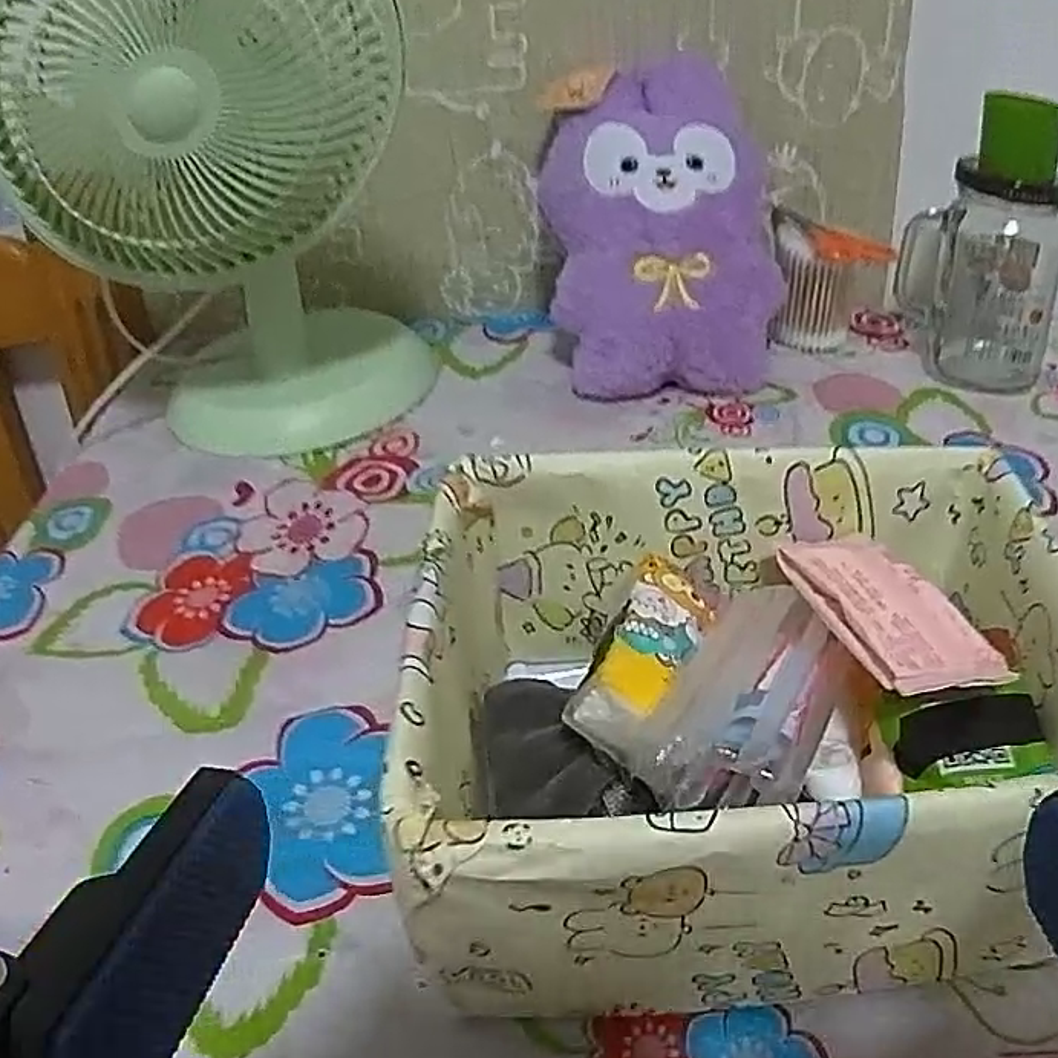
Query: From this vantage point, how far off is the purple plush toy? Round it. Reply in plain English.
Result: It's roughly 53cm from the lens.
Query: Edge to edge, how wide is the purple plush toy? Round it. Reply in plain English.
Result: roughly 12cm
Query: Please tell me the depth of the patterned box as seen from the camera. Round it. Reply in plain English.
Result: That's 20cm.
